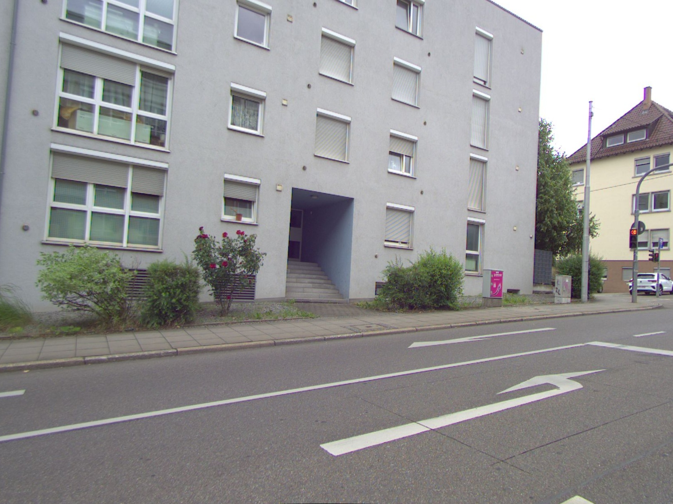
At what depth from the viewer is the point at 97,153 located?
35.4 ft

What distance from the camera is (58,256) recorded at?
8.85 m

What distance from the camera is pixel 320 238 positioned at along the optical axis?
16.8 metres

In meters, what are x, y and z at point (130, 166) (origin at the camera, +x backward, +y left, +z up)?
(-11.30, 5.66, 2.26)

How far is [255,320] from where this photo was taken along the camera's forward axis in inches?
391

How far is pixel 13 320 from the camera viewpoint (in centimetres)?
854

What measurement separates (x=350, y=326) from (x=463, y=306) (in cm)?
541

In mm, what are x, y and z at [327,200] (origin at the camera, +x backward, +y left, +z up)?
(-16393, 357, 1970)

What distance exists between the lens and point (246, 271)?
35.9 feet

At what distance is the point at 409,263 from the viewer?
13.6 m

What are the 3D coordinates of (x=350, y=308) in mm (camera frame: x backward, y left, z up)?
(-12429, -408, -1647)

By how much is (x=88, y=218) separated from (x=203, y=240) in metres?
3.01

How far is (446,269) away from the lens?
43.9 ft

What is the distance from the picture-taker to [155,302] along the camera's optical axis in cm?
906

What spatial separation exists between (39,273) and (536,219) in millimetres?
21174

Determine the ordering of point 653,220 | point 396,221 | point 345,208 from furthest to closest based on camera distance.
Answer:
1. point 653,220
2. point 396,221
3. point 345,208

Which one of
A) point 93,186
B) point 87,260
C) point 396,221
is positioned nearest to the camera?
point 87,260

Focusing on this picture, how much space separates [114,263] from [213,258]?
2815 mm

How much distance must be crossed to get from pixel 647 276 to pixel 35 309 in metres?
34.9

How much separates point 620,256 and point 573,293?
20.5 m

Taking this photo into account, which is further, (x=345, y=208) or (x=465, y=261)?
(x=465, y=261)

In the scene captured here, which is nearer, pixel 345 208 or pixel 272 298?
pixel 272 298

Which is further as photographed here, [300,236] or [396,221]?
[300,236]
